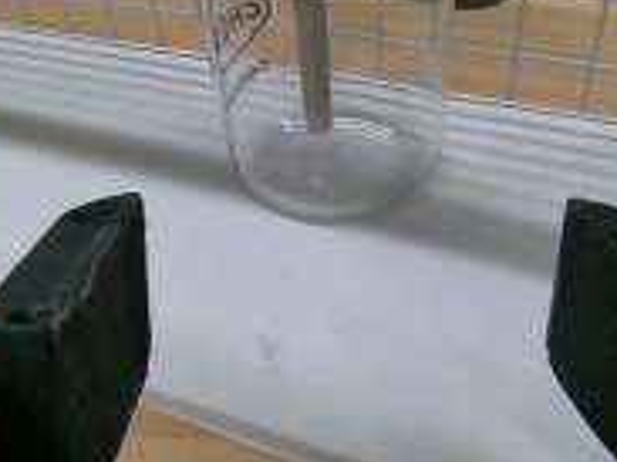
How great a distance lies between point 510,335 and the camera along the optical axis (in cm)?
19.8

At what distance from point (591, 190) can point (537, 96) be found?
0.074 m

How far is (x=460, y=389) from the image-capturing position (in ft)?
0.617

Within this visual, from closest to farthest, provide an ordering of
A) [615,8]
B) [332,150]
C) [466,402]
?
[466,402] → [332,150] → [615,8]

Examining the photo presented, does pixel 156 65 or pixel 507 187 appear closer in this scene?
pixel 507 187

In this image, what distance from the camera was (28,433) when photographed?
7.2cm

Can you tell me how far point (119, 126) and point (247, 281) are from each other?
0.098 meters

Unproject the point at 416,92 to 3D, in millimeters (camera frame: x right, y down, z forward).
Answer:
(30, -38, 203)

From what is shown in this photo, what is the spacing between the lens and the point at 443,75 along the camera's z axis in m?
0.210

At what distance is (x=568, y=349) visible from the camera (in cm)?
10.1

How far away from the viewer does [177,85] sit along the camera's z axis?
295mm

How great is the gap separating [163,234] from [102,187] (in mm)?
35

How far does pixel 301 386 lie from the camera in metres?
0.193

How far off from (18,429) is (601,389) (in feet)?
0.224

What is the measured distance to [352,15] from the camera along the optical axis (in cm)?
17.7

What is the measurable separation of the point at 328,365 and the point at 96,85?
17.0 centimetres

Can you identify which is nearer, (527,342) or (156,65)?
(527,342)

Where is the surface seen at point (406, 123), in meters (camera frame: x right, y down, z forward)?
(0.028, -0.031, 0.209)

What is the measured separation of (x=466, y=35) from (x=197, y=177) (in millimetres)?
153

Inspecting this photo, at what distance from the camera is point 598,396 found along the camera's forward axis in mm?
93

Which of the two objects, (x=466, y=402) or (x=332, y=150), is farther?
(x=332, y=150)

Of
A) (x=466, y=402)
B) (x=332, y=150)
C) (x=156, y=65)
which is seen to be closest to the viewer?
(x=466, y=402)

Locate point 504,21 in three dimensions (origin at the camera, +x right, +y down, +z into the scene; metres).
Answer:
(0.090, -0.096, 0.338)
